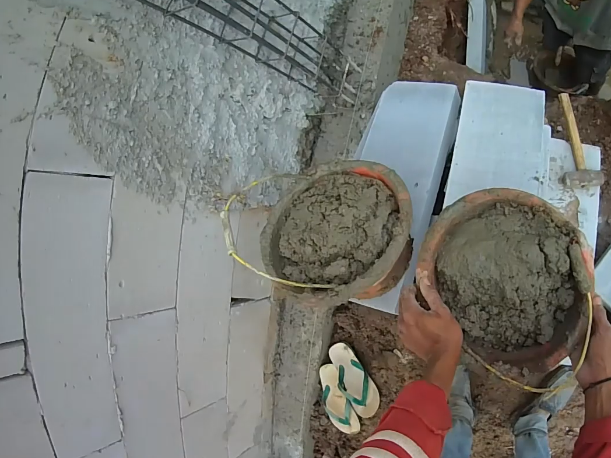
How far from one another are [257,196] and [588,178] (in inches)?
36.37

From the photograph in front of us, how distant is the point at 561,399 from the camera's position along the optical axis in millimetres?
771

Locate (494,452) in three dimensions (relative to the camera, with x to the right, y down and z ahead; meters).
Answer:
(0.610, 0.782, 0.931)

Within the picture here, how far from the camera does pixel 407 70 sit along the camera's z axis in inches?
50.61

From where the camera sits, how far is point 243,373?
115.1 cm

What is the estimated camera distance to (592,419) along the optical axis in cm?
31.2

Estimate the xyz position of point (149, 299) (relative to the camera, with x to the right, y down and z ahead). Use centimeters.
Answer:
(-37.8, 15.6, 78.3)

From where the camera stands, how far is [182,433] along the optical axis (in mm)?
918

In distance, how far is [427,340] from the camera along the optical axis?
18.76 inches

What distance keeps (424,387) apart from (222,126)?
73.4 cm

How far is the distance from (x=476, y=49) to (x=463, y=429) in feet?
5.64

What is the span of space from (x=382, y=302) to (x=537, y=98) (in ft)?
2.03

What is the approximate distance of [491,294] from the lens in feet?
1.61

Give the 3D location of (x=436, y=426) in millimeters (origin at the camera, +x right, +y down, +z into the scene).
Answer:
(137, 222, 338)

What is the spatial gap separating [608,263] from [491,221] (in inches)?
23.21

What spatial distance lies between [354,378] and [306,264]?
2.205ft

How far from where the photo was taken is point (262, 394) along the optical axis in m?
1.28

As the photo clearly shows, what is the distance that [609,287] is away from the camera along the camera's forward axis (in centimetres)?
72.2
